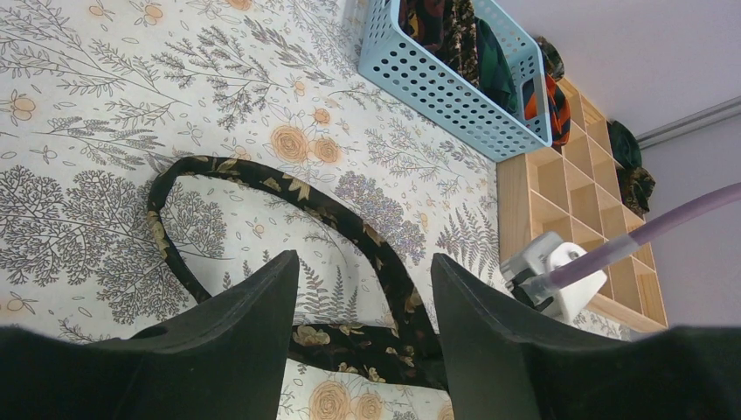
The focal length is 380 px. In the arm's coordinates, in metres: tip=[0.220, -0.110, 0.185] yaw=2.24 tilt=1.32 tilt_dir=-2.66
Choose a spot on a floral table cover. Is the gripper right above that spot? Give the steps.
Floral table cover: at (148, 82)
Spot straight below the gripper: (232, 311)
Error right in the picture ≈ -0.092 m
Error up in the picture ≈ 0.170 m
Picture right, in the arm's axes = (cos(yaw), sin(yaw)) = (cos(2.24), sin(2.24)) = (-0.620, 0.784)
Picture up, in the arm's axes = (-sin(yaw), cos(yaw)) = (-0.784, -0.620)
Move = error right × picture right + error up × picture up = -0.092 × (-0.620, 0.784) + 0.170 × (-0.784, -0.620) = (-0.076, -0.178) m
New position = tip + move = (0.220, -0.110) + (-0.076, -0.178) = (0.144, -0.288) m
Distance to move = √((-0.076)² + (-0.178)²) = 0.194 m
Lined up (within 0.02 m)? 0.194 ≥ 0.02, so no
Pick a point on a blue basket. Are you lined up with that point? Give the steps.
Blue basket: at (397, 66)
Spot straight below the gripper: (232, 311)
Error right in the picture ≈ 0.133 m
Error up in the picture ≈ 0.279 m
Picture right, in the arm's axes = (cos(yaw), sin(yaw)) = (cos(2.24), sin(2.24)) = (-0.620, 0.784)
Picture up, in the arm's axes = (-sin(yaw), cos(yaw)) = (-0.784, -0.620)
Move = error right × picture right + error up × picture up = 0.133 × (-0.620, 0.784) + 0.279 × (-0.784, -0.620) = (-0.301, -0.069) m
New position = tip + move = (0.220, -0.110) + (-0.301, -0.069) = (-0.081, -0.179) m
Distance to move = √((-0.301)² + (-0.069)²) = 0.309 m
Lined up (within 0.02 m)? 0.309 ≥ 0.02, so no
